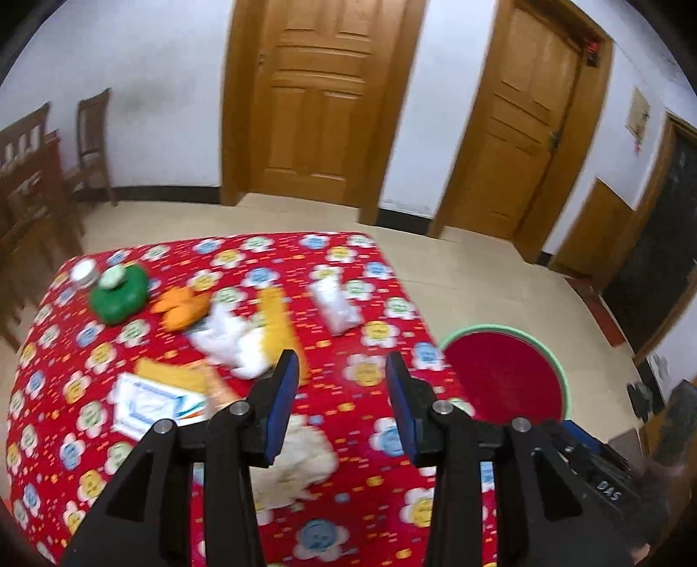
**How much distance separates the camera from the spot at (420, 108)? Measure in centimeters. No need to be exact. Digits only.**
112

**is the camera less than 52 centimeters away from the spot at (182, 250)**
yes

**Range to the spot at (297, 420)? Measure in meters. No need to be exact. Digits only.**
0.17

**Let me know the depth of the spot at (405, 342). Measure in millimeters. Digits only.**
287

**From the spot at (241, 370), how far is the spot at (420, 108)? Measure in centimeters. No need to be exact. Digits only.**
143

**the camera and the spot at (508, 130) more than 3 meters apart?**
no

